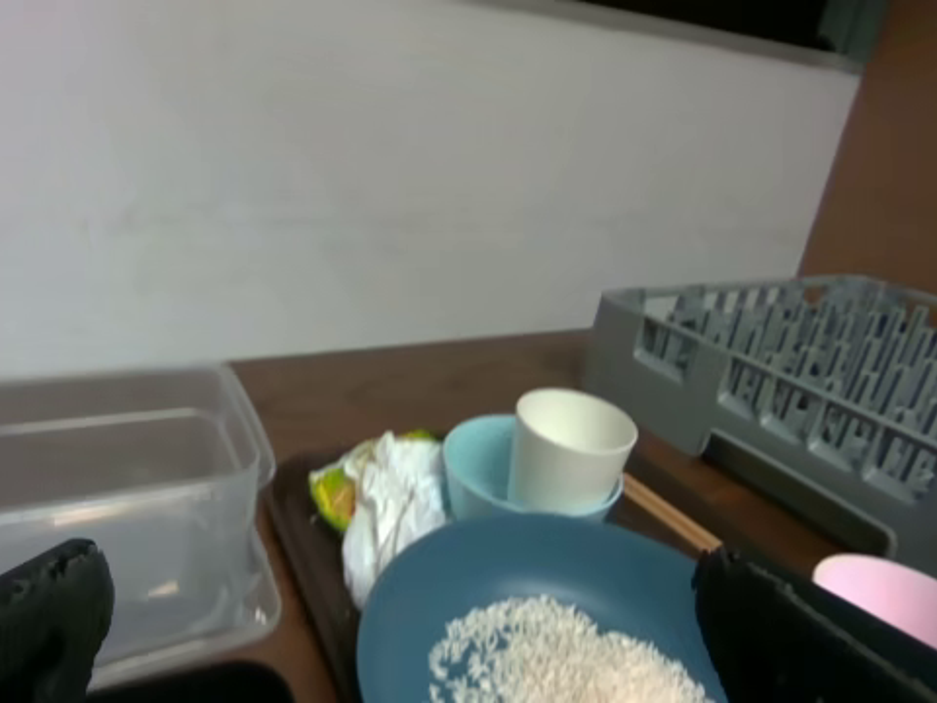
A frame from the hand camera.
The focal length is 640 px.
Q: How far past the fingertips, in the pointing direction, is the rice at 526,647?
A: 16.1 cm from the fingertips.
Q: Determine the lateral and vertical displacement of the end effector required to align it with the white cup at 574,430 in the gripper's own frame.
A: Move the gripper 11.4 cm to the right and 16.2 cm down.
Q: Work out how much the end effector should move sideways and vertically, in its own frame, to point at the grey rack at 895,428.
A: The alignment correction needed for the grey rack at 895,428 in the gripper's frame is 31.9 cm to the right and 15.1 cm down.
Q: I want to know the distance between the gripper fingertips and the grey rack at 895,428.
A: The gap is 44.8 cm.
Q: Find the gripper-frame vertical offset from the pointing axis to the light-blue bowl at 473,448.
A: Move the gripper 19.4 cm down.
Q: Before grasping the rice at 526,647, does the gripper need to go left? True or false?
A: False.
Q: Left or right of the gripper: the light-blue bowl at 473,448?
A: Right.
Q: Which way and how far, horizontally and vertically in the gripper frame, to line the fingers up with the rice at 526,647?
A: The in-plane displacement from the gripper axis to the rice at 526,647 amounts to 6.4 cm to the right and 21.4 cm down.
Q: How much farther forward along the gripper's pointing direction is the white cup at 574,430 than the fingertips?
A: 28.9 cm in the pointing direction.
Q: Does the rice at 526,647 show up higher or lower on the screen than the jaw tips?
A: The rice at 526,647 is lower in the photo.
